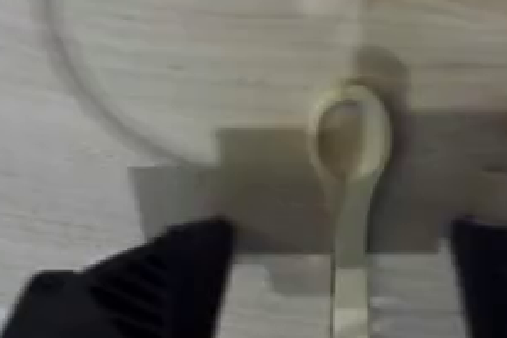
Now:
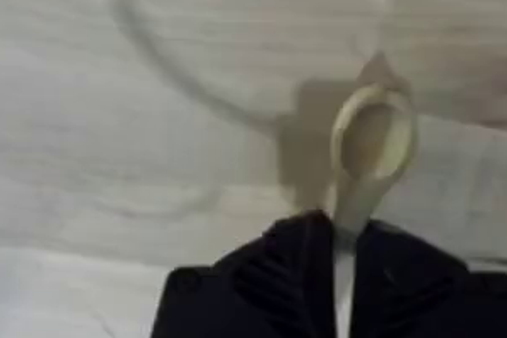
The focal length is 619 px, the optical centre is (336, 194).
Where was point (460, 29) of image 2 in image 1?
[461, 65]
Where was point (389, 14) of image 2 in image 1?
[381, 48]
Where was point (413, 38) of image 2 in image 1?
[407, 74]
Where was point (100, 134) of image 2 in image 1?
[55, 179]
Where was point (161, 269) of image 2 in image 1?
hidden
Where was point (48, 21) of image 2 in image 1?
out of view
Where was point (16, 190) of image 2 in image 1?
out of view
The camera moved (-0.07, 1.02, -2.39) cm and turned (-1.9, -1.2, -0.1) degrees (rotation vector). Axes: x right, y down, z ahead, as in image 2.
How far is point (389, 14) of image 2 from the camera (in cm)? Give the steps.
Same point in image 1: (381, 48)
Lens distortion: small
With the camera's turn undone = (381, 48) rotated by (1.9, 1.2, 0.1) degrees = (395, 26)
Shift in y = 26 - 14 = 12 px
Pixels from centre = 26 - 194 = -168 px
Depth = (focal length * move down - pixels from centre * move ahead) / shift = (619 * 1.02 - (-168) * (-2.39)) / 12 = (631.38 - 401.52) / 12 = 229.86 / 12 = 19.2 cm
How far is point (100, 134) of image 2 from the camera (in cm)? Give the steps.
Same point in image 1: (55, 179)
Lens distortion: small
With the camera's turn undone = (55, 179) rotated by (1.9, 1.2, 0.1) degrees = (70, 158)
Shift in x = 70 - 100 = -30 px
Pixels from centre = 70 - 336 = -266 px
Depth = (focal length * move right - pixels from centre * move ahead) / shift = (619 * (-0.07) - (-266) * (-2.39)) / (-30) = (-43.33 - 635.74) / (-30) = -679.07 / (-30) = 22.6 cm
